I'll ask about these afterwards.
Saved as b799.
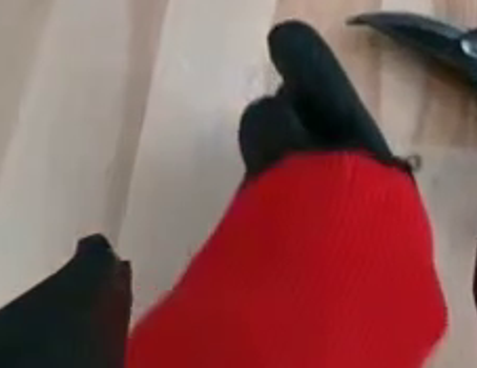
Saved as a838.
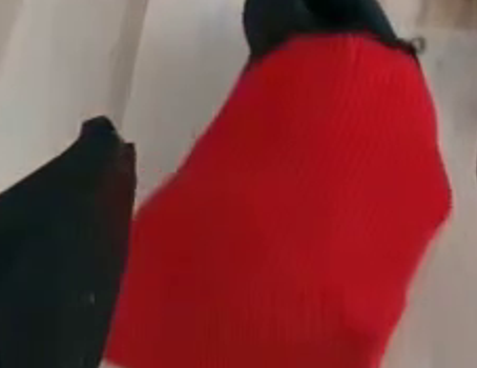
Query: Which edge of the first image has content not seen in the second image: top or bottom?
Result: Top.
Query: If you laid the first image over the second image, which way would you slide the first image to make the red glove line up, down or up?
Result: Up.
